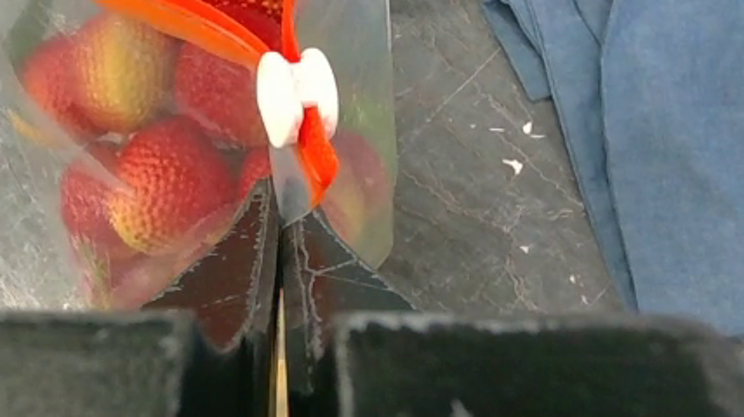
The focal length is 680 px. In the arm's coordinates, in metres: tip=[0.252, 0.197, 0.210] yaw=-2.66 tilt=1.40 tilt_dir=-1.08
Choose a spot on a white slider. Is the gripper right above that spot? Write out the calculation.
White slider: at (287, 89)
Going straight down, the gripper lands at: (281, 186)
Offset right in the image ≈ 0.002 m
Offset up in the image ≈ -0.005 m (measured in the arm's xy plane; from this camera angle, the point appears above the landing spot)
Image right, in the arm's axes = (cos(yaw), sin(yaw)) = (cos(-2.66), sin(-2.66)) = (-0.886, -0.463)
Image up, in the arm's axes = (-sin(yaw), cos(yaw)) = (0.463, -0.886)
Move = offset right · image right + offset up · image up = 0.002 · (-0.886, -0.463) + (-0.005) · (0.463, -0.886) = (-0.004, 0.004) m
New position = tip + move = (0.252, 0.197) + (-0.004, 0.004) = (0.248, 0.201) m
Distance to move = √((-0.004)² + 0.004²) = 0.006 m
Lined up (within 0.02 m)? 0.006 < 0.02, so yes
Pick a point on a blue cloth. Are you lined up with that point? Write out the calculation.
Blue cloth: at (682, 25)
Going straight down, the gripper lands at: (281, 186)
Offset right in the image ≈ 0.214 m
Offset up in the image ≈ 0.160 m
Image right, in the arm's axes = (cos(yaw), sin(yaw)) = (cos(-2.66), sin(-2.66)) = (-0.886, -0.463)
Image up, in the arm's axes = (-sin(yaw), cos(yaw)) = (0.463, -0.886)
Move = offset right · image right + offset up · image up = 0.214 · (-0.886, -0.463) + 0.160 · (0.463, -0.886) = (-0.116, -0.241) m
New position = tip + move = (0.252, 0.197) + (-0.116, -0.241) = (0.136, -0.044) m
Distance to move = √((-0.116)² + (-0.241)²) = 0.267 m
Lined up (within 0.02 m)? 0.267 ≥ 0.02, so no
